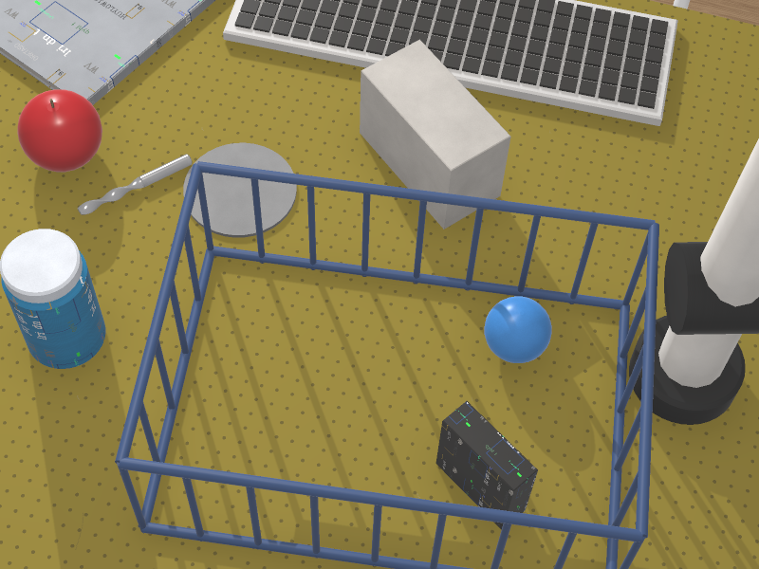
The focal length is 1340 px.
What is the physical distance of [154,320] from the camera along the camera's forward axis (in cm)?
100.4

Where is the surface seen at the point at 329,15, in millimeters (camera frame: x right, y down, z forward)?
(-49, -266, 1323)

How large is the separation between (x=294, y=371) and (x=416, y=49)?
0.31 metres

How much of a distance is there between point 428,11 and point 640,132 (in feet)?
0.80

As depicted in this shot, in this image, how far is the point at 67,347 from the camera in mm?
1098

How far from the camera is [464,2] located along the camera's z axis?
133.6 cm

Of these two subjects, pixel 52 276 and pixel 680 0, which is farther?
pixel 680 0

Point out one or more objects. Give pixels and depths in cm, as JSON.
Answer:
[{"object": "jar", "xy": [52, 298], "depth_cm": 103.6}, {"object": "ball", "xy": [518, 329], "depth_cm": 110.3}]

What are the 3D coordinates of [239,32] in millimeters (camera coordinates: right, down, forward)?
(-137, -247, 1312)

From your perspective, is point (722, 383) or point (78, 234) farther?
point (78, 234)

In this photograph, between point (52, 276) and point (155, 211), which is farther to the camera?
point (155, 211)

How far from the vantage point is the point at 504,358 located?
1123 mm

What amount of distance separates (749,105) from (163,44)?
57.5 centimetres

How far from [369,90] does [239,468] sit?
35.6 centimetres

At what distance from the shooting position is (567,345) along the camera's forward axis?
1157 mm

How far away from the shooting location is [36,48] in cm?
129.7

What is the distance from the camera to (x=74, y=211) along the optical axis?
1.22 meters

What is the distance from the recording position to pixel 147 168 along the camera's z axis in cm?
124.3
